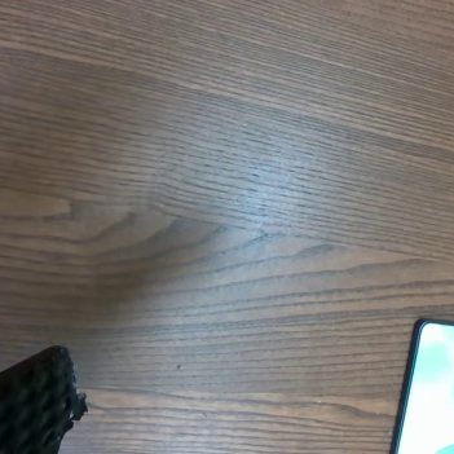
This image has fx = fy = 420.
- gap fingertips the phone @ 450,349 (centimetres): 30.5
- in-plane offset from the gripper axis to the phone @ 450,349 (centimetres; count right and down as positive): 14.4, 18.0
